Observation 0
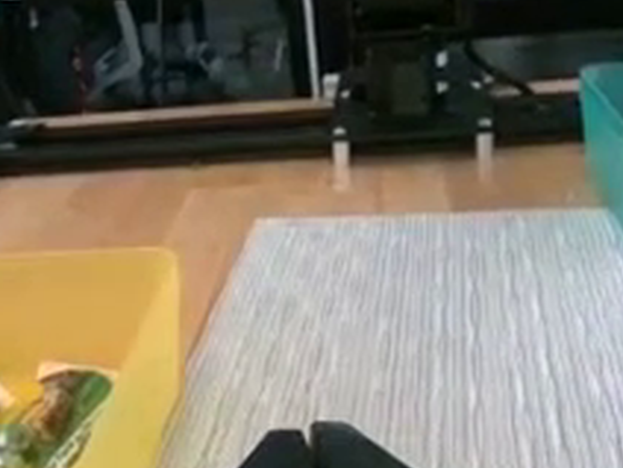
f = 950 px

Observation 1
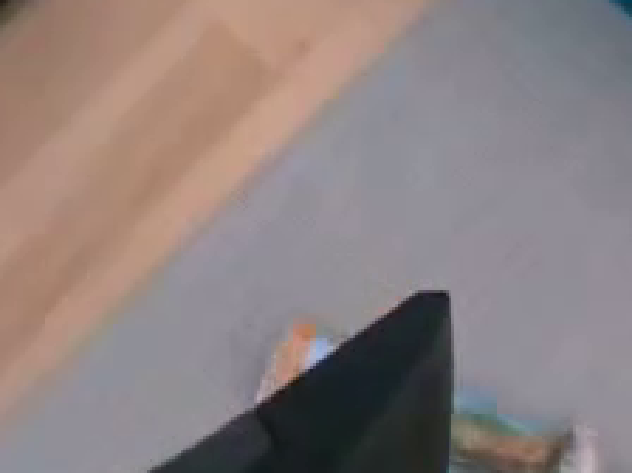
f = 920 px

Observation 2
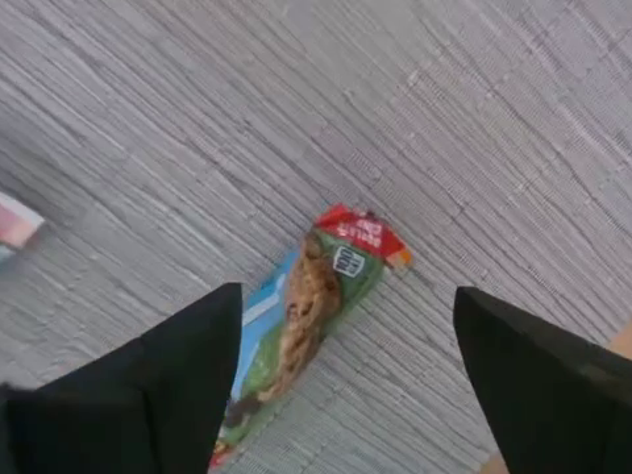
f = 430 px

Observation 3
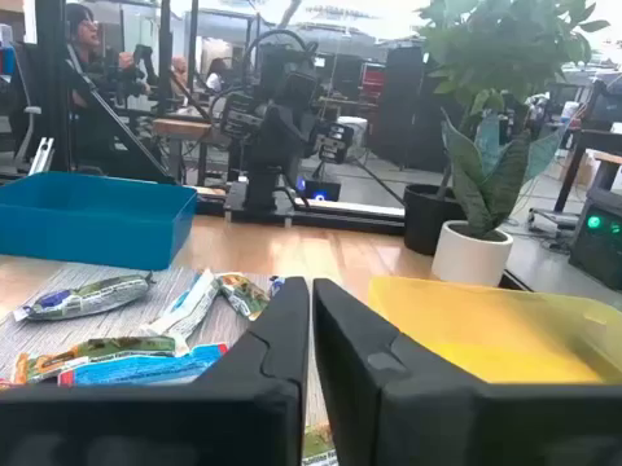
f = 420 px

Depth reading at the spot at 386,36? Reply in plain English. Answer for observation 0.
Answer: 28.8 inches or so.
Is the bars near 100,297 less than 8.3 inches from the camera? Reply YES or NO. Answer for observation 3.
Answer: NO
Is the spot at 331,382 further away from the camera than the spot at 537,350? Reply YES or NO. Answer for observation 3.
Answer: NO
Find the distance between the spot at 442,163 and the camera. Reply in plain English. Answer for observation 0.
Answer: 28.8 inches.
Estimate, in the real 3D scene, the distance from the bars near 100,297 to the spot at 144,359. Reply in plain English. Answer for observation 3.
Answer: My estimate is 5.1 inches.
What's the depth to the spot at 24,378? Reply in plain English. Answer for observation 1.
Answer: Around 14.0 inches.
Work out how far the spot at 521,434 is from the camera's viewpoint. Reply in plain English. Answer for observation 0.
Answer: Roughly 16.1 inches.
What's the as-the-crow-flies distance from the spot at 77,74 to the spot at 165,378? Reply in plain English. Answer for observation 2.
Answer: Straight line: 3.8 inches.
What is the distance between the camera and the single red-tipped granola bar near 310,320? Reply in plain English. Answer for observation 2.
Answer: 4.5 inches or so.
